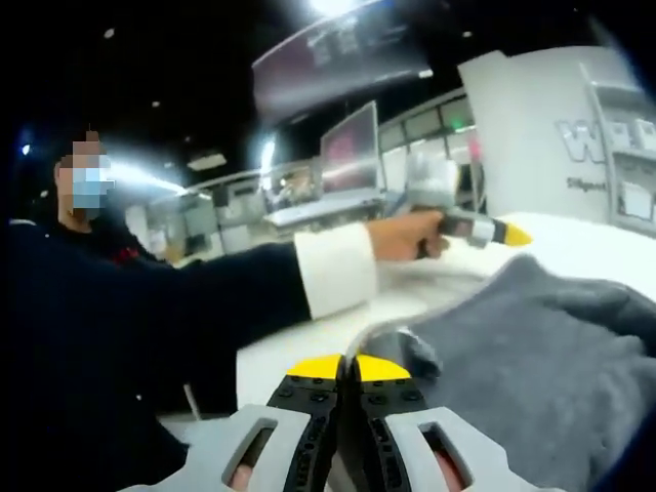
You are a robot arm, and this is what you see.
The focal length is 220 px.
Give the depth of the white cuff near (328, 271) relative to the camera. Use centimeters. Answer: 23.5 centimeters.
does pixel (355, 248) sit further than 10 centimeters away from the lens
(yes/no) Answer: yes
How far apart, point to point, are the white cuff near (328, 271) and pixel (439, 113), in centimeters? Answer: I get 406.5 centimeters.
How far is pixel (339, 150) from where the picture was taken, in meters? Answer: I'd say 0.603 meters.
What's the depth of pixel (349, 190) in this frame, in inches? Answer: Its depth is about 23.1 inches.
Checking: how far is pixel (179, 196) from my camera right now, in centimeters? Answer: Close to 399.9 centimeters.
